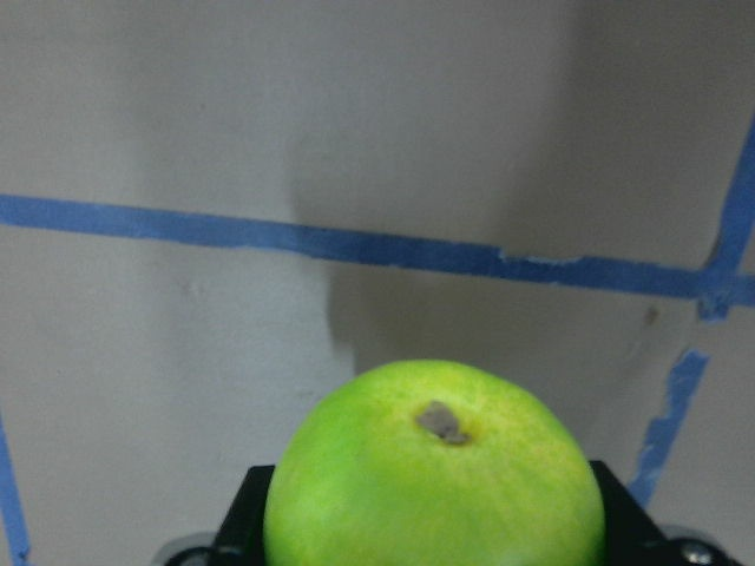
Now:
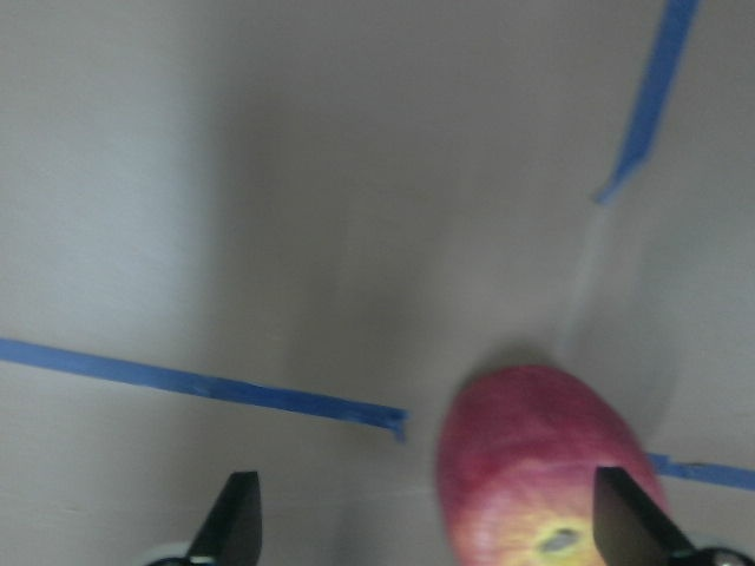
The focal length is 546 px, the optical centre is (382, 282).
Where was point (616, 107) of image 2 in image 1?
out of view
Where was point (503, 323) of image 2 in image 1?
out of view
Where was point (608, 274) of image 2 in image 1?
out of view
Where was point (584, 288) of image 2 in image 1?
out of view
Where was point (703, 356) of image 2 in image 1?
out of view
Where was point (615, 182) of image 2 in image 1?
out of view
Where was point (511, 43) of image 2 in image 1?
out of view
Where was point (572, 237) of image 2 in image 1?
out of view
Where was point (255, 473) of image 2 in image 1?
on the gripper
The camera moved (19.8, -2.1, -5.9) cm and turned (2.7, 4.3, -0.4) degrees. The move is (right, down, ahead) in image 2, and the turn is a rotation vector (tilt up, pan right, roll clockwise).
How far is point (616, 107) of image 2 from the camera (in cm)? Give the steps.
Match in image 1: out of view, so can't triangulate
Depth ≈ 19.8 cm
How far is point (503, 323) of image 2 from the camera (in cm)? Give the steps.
Match in image 1: out of view, so can't triangulate
Depth ≈ 22.7 cm
